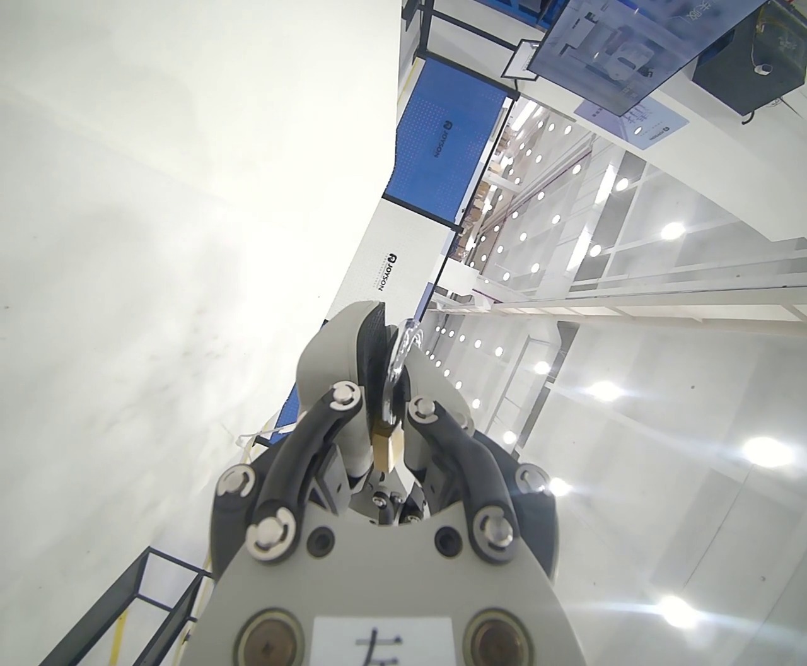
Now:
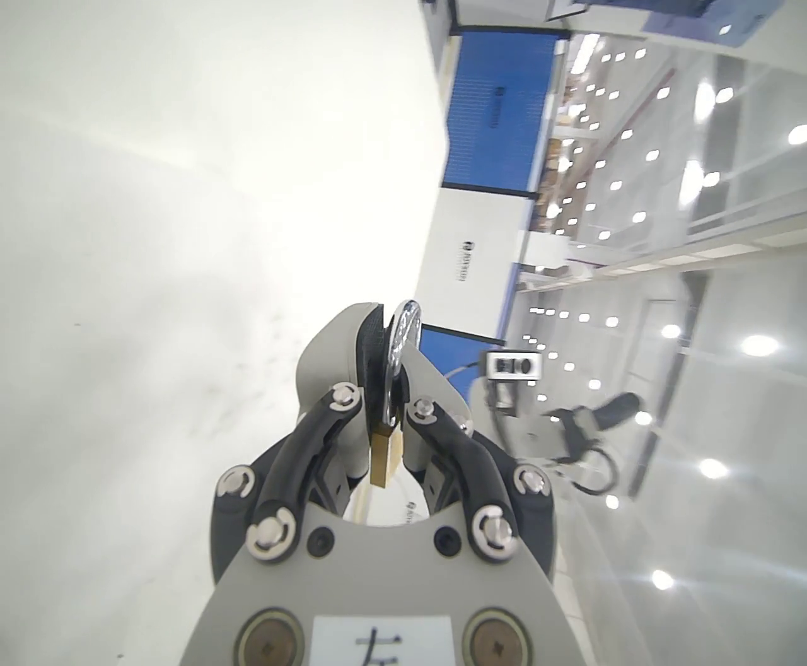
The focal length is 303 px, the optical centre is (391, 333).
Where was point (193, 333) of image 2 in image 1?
[116, 317]
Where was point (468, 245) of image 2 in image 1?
[392, 257]
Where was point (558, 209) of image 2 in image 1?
[473, 244]
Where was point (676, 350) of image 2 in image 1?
[543, 384]
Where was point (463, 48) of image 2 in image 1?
[423, 72]
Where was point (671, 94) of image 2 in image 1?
[581, 172]
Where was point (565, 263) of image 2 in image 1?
[471, 293]
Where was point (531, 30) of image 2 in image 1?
[487, 80]
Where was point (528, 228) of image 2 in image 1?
[447, 255]
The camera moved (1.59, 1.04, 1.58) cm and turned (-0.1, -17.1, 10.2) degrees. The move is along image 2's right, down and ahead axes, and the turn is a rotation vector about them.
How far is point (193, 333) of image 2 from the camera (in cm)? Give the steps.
Same point in image 1: (116, 317)
Lens distortion: too large to triangulate
Depth by eye ≈ 14.1 cm
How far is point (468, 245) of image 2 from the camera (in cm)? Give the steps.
Same point in image 1: (392, 257)
Lens distortion: small
Corrected for the turn = (392, 257) rotated by (0.1, 17.1, -10.2) degrees = (470, 246)
Shift in x = 470 - 468 = 2 px, too small to triangulate
Depth by eye ≈ 287.6 cm
